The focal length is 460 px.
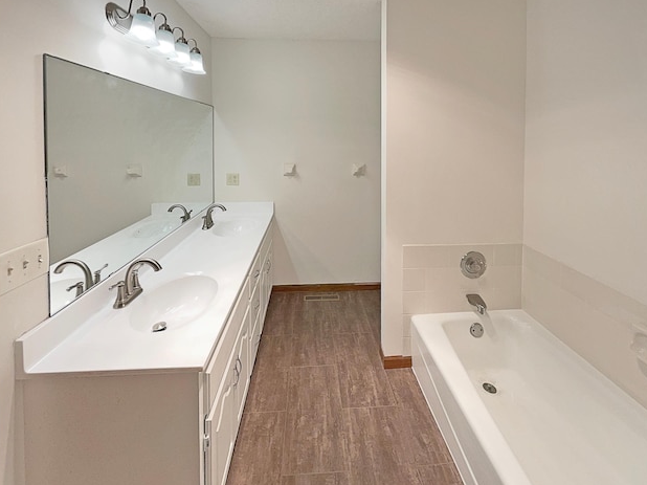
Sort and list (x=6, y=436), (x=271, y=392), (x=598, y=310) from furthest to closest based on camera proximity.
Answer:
(x=271, y=392), (x=598, y=310), (x=6, y=436)

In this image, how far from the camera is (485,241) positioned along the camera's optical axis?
2.98 meters

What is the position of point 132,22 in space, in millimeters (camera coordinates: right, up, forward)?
(-929, 1069, 2231)

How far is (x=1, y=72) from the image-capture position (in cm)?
130

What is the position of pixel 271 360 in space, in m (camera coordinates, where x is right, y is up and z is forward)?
(-0.36, -0.82, 3.16)

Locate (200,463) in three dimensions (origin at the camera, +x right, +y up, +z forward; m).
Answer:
(-0.40, -0.71, 1.47)

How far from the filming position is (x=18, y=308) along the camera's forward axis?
1397 millimetres

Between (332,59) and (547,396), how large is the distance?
3386mm

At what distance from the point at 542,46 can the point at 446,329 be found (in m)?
1.78

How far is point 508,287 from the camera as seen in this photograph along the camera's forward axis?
302 cm

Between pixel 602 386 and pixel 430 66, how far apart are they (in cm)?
200

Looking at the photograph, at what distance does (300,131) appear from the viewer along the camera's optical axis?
4415 mm

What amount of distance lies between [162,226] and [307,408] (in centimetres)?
142

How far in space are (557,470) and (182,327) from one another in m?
1.68

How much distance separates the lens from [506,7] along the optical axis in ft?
9.31

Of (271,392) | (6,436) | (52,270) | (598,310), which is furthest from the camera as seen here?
(271,392)

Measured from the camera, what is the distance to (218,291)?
2.12 metres

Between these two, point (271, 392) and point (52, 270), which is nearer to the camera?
point (52, 270)

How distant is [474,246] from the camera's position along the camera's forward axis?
117 inches

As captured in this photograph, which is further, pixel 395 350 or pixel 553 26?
pixel 395 350

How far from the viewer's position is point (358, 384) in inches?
112

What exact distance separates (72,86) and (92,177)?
0.39 metres

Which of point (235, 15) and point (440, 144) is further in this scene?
point (235, 15)
